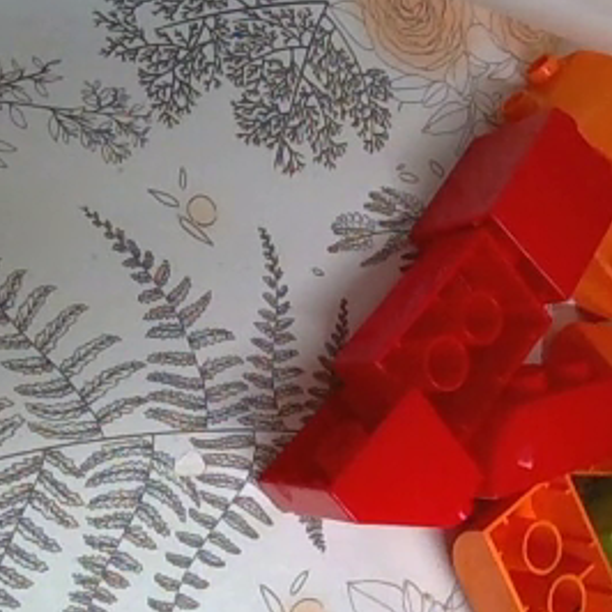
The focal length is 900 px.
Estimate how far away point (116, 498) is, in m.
0.193
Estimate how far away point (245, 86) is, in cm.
21.7
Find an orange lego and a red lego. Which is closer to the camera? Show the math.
Orange lego: pixel (537, 578), depth ≈ 22.6 cm
Red lego: pixel (399, 470), depth ≈ 19.1 cm
Comparison: 19.1 < 22.6
Closer to the camera: red lego
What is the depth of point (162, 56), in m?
0.207
